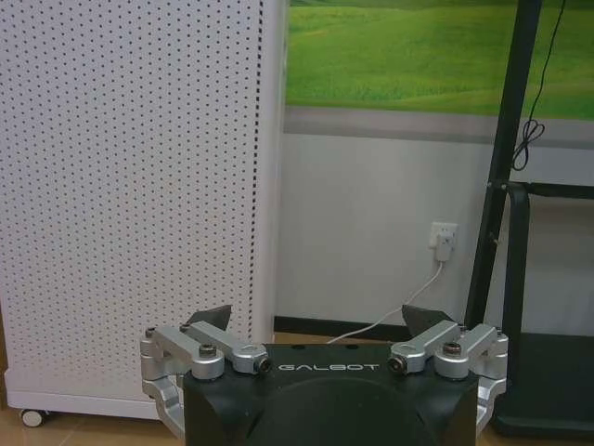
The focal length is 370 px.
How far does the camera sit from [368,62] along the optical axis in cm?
110.4

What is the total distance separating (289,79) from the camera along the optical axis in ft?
3.659

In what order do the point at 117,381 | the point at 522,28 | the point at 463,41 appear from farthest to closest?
the point at 463,41
the point at 522,28
the point at 117,381

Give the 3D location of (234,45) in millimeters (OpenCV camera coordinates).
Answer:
(-110, -315, 624)

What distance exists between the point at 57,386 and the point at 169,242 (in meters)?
0.432

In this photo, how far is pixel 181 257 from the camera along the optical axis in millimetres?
709

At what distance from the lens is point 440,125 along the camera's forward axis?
3.711 feet

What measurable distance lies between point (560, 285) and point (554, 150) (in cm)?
45.0

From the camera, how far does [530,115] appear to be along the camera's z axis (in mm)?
1080

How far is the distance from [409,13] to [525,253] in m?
0.754

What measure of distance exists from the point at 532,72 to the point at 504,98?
198 mm

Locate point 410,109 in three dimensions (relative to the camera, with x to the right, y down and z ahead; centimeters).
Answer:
(34.8, -37.1, 112.5)

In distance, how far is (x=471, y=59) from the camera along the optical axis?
108.5cm

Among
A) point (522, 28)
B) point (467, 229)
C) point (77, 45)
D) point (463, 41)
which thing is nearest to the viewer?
point (77, 45)

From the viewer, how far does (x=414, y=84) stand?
1109 millimetres

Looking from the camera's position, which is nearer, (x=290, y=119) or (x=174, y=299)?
(x=174, y=299)

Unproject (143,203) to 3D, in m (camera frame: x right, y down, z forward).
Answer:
(-0.294, -0.048, 0.692)

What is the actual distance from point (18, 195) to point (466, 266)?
1.238 meters

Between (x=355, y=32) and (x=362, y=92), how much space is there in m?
0.175

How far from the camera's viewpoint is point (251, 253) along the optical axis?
27.75 inches

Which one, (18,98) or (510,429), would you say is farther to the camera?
(510,429)

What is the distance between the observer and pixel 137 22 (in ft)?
2.047
